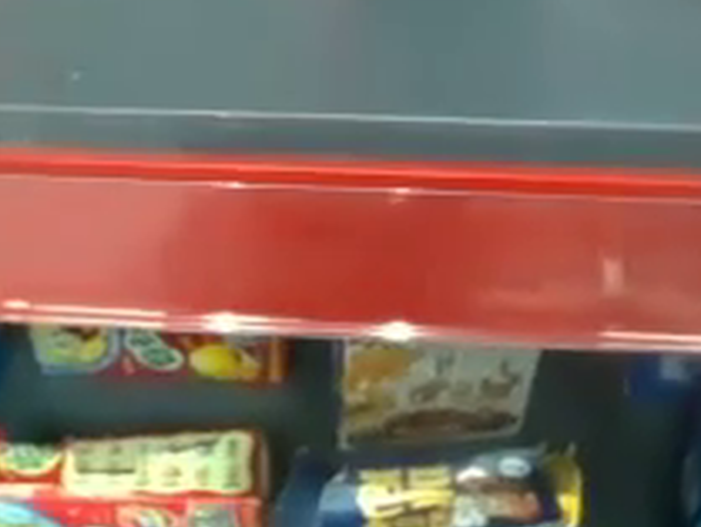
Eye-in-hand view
viewer distance to the point at column 447, row 142: 8.9 inches.
d(the point at column 5, row 169, the point at column 518, row 300): 4.1 inches.
camera range to the point at column 145, row 41: 9.3 inches.
dist the point at column 628, row 142 to the point at column 447, row 142: 1.4 inches.
viewer distance to the point at column 565, row 182: 8.6 inches.
